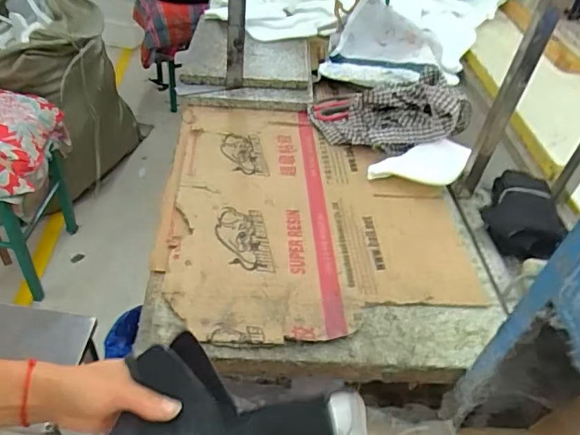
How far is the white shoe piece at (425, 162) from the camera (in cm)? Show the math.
Endpoints: (369, 165), (461, 173)
Physical size ≈ 17.5 cm
Size in the image = √((461 - 369)² + (173 - 165)²) = 92 px
Focal length ≈ 500 px
Depth = focal length · physical size / size in the image = 500 · 17.5 / 92 = 95.1 cm
